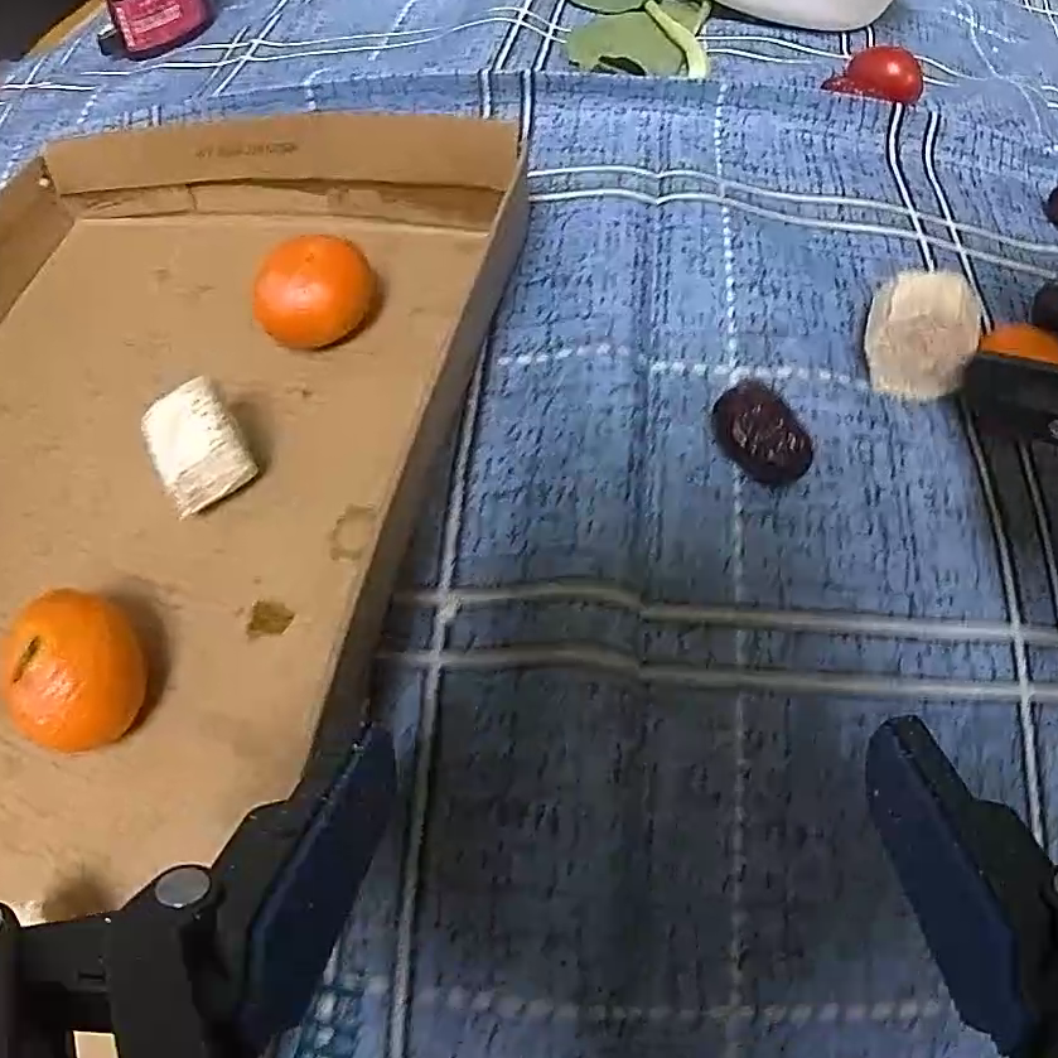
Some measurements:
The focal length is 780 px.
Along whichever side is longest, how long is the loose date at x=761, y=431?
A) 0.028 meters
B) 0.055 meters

A

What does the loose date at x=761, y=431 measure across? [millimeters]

20 millimeters.

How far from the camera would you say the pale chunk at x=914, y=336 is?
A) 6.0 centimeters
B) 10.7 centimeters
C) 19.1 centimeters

C

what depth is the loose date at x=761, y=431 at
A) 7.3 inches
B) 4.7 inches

A

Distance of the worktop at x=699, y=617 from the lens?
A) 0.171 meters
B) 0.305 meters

A

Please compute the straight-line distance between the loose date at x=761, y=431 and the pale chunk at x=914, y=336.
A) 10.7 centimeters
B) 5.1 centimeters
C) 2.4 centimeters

B

